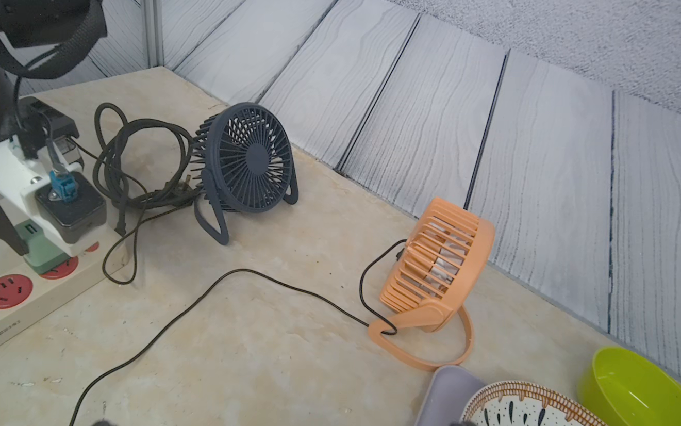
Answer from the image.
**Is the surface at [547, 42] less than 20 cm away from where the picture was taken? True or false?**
false

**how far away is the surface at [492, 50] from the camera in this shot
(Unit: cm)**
It's about 47.7 cm away.

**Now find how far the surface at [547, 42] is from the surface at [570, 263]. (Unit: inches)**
They're about 10.7 in apart.

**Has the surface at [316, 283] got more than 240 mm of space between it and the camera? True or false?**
true

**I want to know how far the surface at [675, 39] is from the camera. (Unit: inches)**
Depth: 16.3 in.

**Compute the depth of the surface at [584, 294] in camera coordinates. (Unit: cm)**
Somewhere near 53.8 cm.

